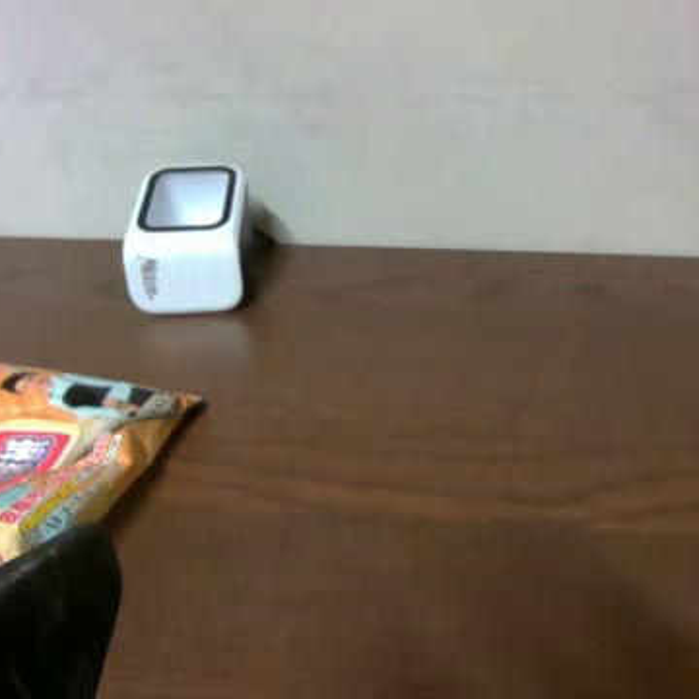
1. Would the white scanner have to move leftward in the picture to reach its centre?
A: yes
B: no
B
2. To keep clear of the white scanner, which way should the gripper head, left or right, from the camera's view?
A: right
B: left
A
